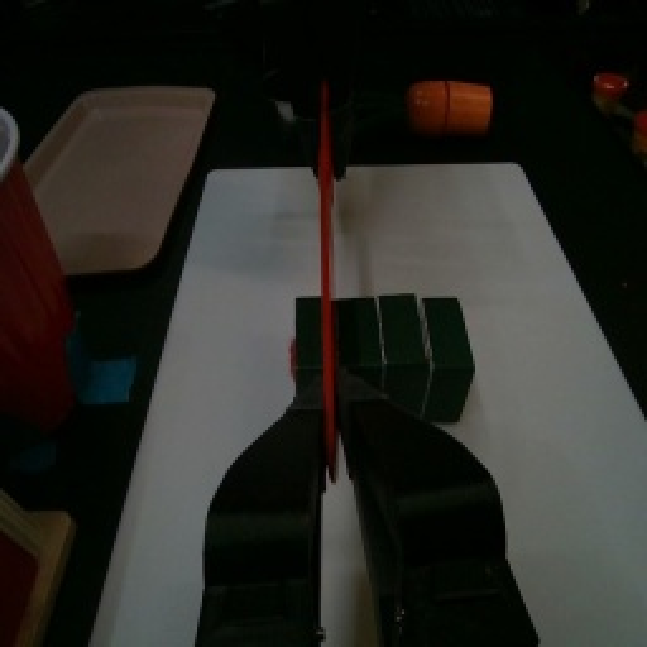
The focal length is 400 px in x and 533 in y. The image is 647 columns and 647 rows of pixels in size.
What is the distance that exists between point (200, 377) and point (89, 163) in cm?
22.4

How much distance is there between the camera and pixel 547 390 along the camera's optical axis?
8.98 inches

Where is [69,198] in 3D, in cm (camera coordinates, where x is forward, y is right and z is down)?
(32.3, -21.0, -7.9)

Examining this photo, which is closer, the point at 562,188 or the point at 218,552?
the point at 218,552

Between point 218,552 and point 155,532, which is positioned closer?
point 218,552

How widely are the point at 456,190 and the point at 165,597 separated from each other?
295 mm

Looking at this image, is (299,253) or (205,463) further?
(299,253)

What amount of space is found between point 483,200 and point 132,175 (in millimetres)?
297

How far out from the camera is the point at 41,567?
17.2 cm

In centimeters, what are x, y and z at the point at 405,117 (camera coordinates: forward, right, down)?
(35.7, 7.4, -14.2)

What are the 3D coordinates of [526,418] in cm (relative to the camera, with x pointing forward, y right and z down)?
(21.9, 11.3, 3.8)

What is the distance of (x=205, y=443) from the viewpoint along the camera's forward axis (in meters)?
0.211

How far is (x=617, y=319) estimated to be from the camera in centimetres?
25.7

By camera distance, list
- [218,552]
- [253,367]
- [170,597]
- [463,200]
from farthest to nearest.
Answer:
[463,200] → [253,367] → [170,597] → [218,552]

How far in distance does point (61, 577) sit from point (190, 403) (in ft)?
0.271

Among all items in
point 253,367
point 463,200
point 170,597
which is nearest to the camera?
point 170,597

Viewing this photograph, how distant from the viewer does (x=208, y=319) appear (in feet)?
0.842

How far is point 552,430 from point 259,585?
0.199m

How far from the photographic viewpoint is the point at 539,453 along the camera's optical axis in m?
0.208

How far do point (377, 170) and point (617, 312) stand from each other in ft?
0.638

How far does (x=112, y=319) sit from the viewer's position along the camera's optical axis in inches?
10.12

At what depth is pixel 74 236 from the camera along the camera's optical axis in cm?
29.9

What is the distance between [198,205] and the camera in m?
0.320
